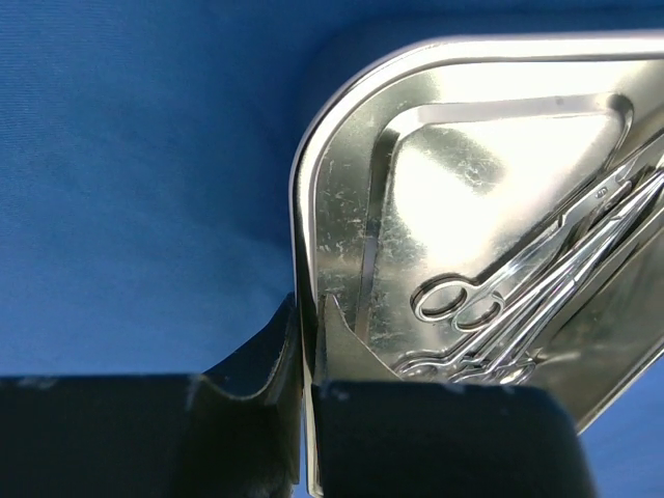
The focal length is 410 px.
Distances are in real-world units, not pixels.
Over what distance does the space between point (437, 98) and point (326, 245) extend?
0.189ft

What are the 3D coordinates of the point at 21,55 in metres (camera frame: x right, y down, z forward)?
(-0.076, -0.049, 0.100)

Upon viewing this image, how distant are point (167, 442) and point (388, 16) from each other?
0.113 metres

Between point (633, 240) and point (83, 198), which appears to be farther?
point (633, 240)

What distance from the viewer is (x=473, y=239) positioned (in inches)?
6.12

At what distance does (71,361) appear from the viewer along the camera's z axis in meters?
0.185

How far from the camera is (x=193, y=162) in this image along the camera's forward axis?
0.128 m

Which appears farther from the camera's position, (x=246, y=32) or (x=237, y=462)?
(x=246, y=32)

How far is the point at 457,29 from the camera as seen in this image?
106mm

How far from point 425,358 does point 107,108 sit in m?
0.167

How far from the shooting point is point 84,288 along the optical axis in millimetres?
156

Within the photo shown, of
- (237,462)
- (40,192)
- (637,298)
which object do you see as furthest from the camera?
(637,298)

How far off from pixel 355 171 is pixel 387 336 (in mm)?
88

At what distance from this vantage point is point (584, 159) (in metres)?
0.141

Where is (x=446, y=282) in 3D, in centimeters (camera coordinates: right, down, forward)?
(4.8, 1.2, 16.6)

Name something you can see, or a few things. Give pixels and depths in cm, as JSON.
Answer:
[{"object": "instruments", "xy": [519, 296], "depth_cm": 18.3}]

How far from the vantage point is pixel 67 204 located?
0.427 ft

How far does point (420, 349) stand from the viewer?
195mm
